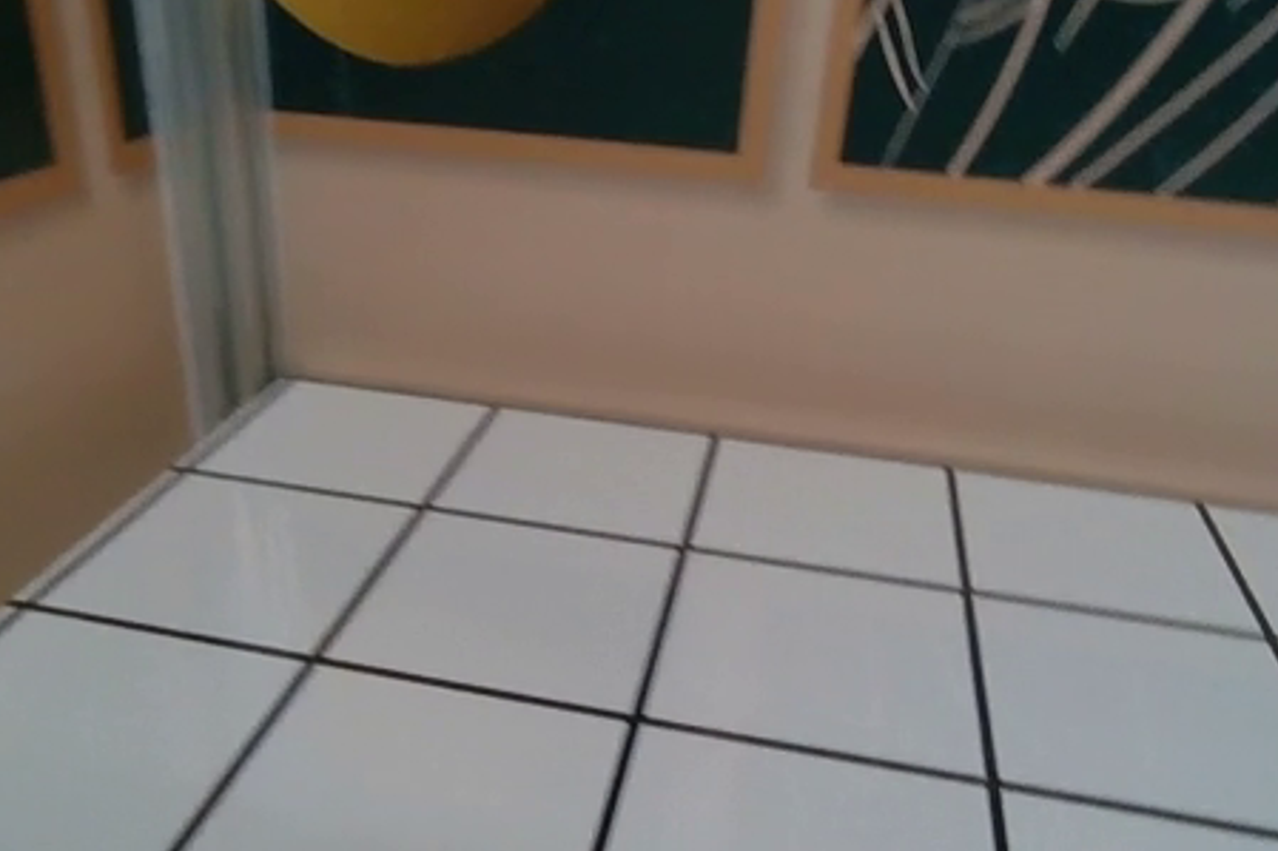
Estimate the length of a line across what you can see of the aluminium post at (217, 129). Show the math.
Physical size ~ 5.3 cm
Edges: (152, 137), (268, 123)
Size in the image = sqrt((268 - 152)**2 + (137 - 123)**2) = 117 px
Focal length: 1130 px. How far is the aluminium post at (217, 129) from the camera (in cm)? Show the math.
Distance = focal length * physical size / size in the image = 1130 * 5.3 / 117 = 51.2 cm
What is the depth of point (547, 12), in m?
0.467
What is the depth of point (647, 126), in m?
0.479
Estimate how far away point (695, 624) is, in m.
0.369
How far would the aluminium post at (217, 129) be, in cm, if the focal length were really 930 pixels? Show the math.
Distance = focal length * physical size / size in the image = 930 * 5.3 / 117 = 42.1 cm
